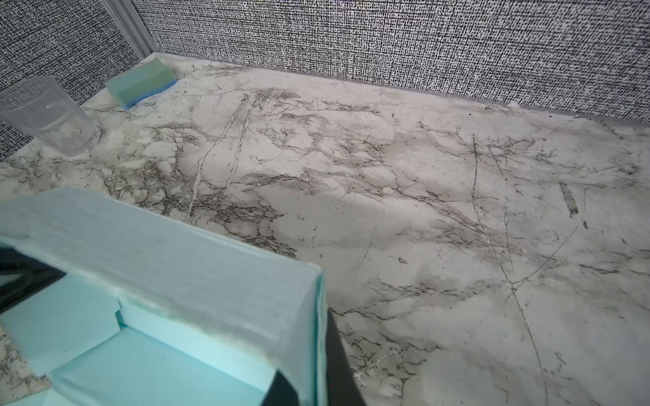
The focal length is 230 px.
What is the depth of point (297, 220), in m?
0.275
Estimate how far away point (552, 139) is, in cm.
30.3
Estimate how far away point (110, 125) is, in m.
0.417
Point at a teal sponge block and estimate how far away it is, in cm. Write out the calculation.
Pixel: (150, 78)
Edge pixels: (133, 68), (148, 96)
Apparent size = sqrt((148 - 133)^2 + (96 - 68)^2) = 32 px
Physical size ≈ 5.8 cm
Depth = focal length * physical size / apparent size = 230 * 5.8 / 32 = 41.7 cm
